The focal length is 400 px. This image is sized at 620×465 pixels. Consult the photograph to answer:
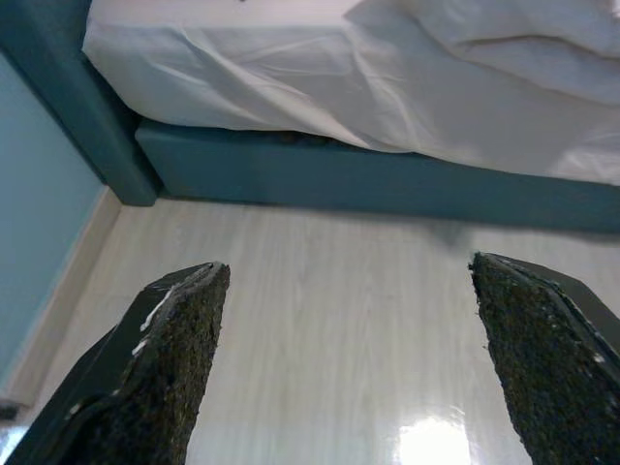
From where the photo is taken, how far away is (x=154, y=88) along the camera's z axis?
595mm

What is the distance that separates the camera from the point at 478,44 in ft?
1.546

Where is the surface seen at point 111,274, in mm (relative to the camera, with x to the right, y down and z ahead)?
(-405, 89, 793)

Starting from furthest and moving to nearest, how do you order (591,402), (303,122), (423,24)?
(303,122), (423,24), (591,402)

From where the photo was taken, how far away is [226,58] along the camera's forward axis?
54.3 centimetres

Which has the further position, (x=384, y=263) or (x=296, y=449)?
(x=384, y=263)

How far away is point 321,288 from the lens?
0.763m

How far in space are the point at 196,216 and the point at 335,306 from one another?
1.183 feet

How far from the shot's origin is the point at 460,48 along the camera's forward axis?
1.574 ft

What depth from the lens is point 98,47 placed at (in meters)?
0.552

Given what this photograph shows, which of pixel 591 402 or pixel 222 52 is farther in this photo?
pixel 222 52

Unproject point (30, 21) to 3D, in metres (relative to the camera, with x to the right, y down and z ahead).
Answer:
(-0.362, -0.268, 0.506)

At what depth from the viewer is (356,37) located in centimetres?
50.7

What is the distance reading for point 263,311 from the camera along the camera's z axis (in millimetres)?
739

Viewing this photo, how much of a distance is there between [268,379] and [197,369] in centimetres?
62.6

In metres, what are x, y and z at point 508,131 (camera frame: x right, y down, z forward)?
(0.285, -0.145, 0.574)

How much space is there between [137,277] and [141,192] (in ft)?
0.575

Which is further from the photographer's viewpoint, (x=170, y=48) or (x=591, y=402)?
(x=170, y=48)

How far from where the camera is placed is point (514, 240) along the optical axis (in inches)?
32.52

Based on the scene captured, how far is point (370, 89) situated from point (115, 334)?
0.542 m

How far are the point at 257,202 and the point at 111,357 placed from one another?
31.93 inches

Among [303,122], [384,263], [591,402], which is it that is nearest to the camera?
[591,402]

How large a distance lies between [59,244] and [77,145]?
7.26 inches
